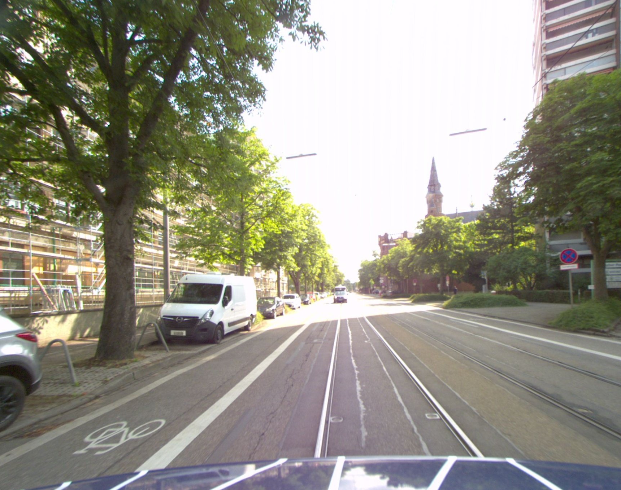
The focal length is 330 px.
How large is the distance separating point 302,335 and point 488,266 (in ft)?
109

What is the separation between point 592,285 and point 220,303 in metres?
27.3

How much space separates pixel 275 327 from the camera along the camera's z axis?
53.8ft

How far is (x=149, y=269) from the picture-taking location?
3118 centimetres

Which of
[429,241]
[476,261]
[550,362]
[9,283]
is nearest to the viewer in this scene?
[550,362]

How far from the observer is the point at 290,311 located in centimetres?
2625

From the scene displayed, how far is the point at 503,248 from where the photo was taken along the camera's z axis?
35038 millimetres

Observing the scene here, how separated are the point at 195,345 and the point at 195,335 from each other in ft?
4.13

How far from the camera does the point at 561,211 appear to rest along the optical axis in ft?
47.5

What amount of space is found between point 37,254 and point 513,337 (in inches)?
935

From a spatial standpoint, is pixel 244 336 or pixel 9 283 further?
pixel 9 283

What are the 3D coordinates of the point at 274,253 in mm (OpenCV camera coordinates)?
(-2547, 769, 25515)

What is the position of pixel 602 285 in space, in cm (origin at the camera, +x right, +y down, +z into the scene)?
(2208, 293, 2258)

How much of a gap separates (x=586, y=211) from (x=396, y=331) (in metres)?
8.43

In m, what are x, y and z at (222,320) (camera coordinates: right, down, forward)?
(-2.95, 2.65, 11.42)

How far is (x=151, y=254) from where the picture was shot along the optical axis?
108 ft

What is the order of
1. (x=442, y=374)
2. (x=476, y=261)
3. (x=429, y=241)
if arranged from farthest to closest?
1. (x=429, y=241)
2. (x=476, y=261)
3. (x=442, y=374)

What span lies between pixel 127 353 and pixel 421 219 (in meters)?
35.6

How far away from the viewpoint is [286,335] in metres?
12.9

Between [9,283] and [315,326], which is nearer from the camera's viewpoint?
[315,326]

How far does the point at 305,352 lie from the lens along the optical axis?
353 inches

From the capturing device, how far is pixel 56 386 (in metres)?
6.33

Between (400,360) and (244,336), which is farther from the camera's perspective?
(244,336)
